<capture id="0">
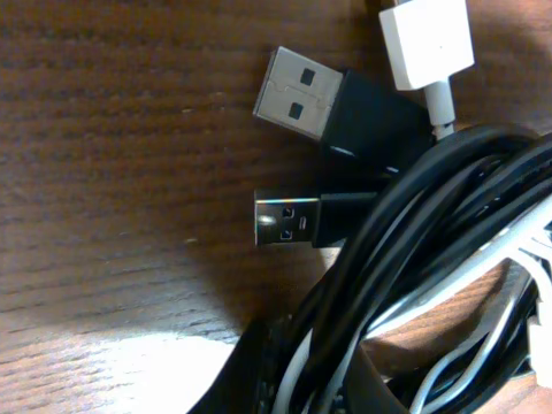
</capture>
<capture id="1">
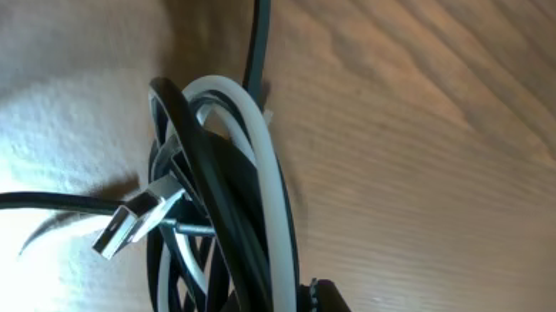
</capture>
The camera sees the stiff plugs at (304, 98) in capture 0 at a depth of 7.0 cm.
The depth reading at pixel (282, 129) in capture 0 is 7.2 cm.
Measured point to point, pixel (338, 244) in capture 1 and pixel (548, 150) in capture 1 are 15.2 cm apart.
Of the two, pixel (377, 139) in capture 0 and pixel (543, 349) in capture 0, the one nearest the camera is pixel (377, 139) in capture 0.
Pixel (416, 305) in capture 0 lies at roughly 7.2 cm from the camera.
